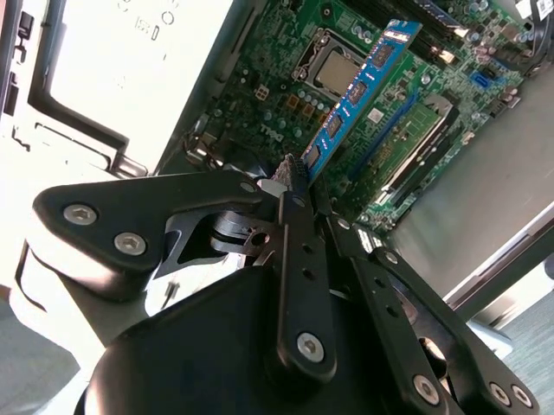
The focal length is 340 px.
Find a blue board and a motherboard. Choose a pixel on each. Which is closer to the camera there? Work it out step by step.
Blue board: at (399, 34), depth ≈ 13.8 cm
Motherboard: at (306, 47), depth ≈ 31.3 cm
Comparison: 13.8 < 31.3
Answer: blue board
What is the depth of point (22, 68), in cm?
18.5
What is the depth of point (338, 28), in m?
0.31
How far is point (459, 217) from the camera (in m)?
0.32
